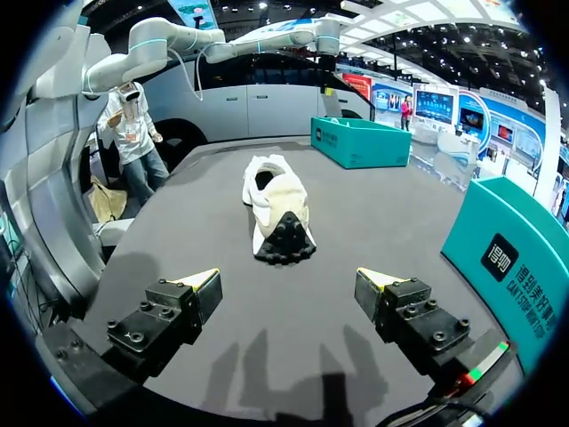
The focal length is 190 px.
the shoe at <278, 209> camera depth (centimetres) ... 22
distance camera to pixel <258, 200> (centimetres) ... 24
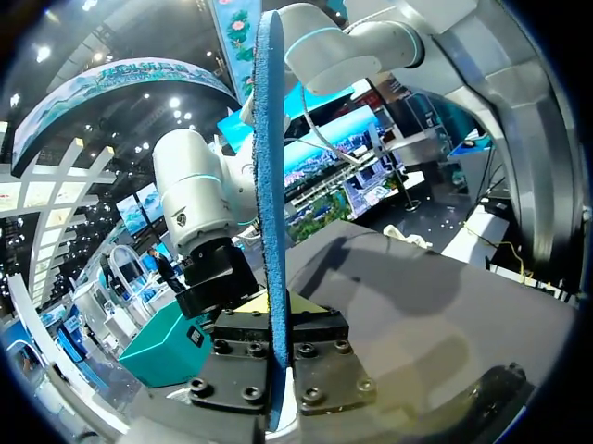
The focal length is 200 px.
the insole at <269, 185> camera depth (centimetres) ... 6
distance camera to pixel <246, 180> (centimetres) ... 30
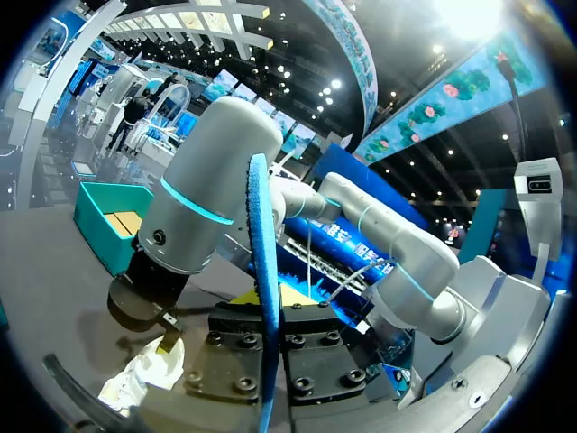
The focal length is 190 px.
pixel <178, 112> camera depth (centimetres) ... 473
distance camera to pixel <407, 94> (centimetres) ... 304
